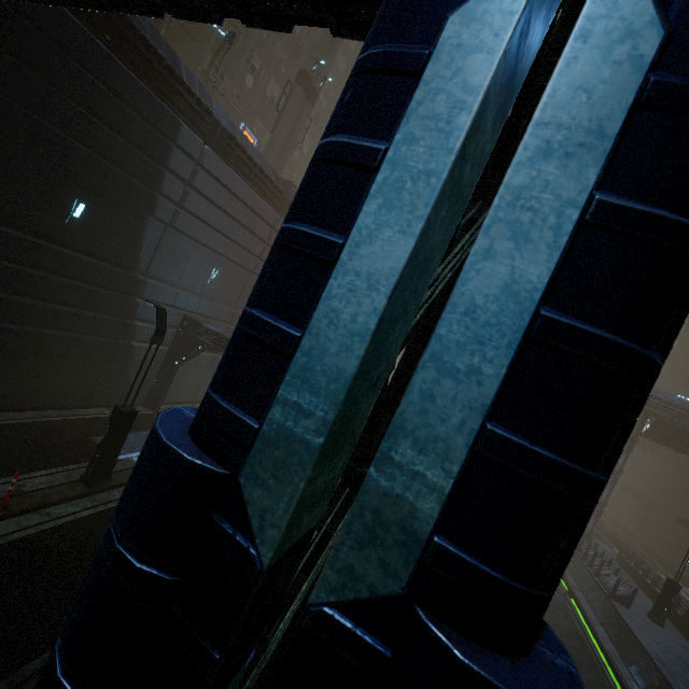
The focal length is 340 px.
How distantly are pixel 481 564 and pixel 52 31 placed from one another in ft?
47.0

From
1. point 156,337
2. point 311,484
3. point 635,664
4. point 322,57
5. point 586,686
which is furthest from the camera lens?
point 322,57

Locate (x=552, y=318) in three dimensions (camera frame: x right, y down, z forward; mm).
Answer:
(406, -51, 671)

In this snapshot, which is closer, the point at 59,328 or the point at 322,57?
the point at 59,328

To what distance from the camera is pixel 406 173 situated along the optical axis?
797mm

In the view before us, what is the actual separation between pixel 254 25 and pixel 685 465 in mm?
58766

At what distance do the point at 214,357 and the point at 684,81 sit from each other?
2098 centimetres

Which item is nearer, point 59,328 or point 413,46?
point 413,46

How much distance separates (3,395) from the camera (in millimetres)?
11594

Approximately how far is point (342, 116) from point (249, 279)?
20120 millimetres

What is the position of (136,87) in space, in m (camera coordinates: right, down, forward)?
(-6.72, -8.29, 11.12)

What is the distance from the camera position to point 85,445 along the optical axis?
39.1 ft

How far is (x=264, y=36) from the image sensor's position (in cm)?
2797

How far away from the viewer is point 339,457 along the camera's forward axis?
0.96 meters

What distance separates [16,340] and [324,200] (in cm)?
1466

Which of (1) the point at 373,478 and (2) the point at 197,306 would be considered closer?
(1) the point at 373,478

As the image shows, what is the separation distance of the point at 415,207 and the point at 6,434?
14915mm

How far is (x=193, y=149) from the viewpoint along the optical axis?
536 inches

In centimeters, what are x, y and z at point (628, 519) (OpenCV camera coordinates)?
(3896, 2403, 4731)

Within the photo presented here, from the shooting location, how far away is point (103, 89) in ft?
34.2

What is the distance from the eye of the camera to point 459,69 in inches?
31.0

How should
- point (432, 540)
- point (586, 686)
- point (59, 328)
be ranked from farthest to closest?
point (586, 686) → point (59, 328) → point (432, 540)

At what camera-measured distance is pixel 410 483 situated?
0.71 metres
